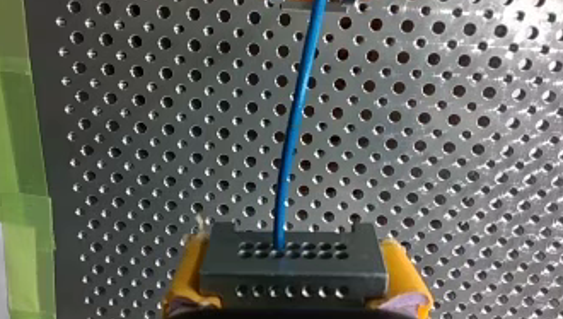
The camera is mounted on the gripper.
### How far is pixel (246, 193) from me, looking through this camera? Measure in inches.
Its depth is about 15.1 in.

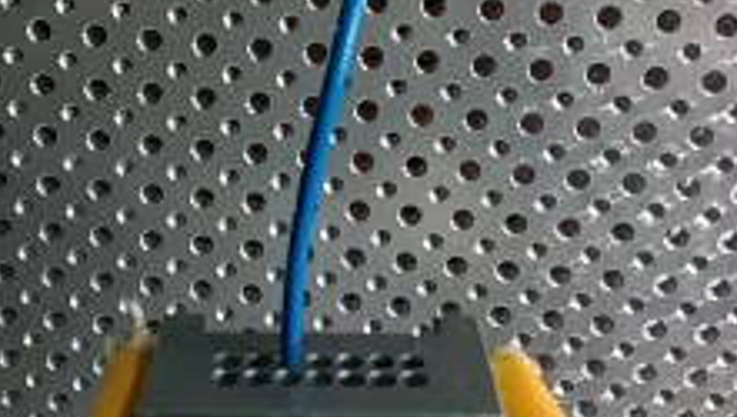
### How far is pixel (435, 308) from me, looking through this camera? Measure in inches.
Its depth is about 15.8 in.

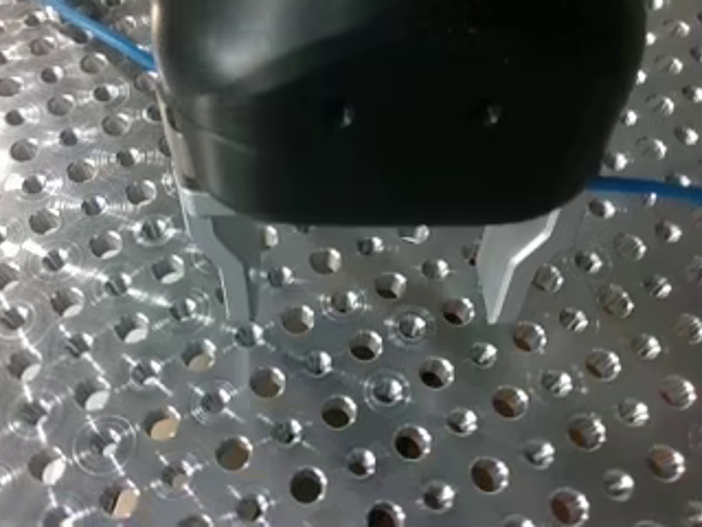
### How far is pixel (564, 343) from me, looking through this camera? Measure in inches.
Its depth is about 7.3 in.

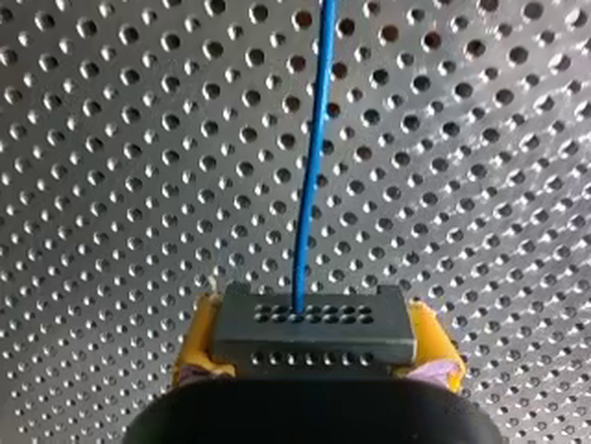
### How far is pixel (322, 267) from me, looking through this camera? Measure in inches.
Its depth is about 12.9 in.

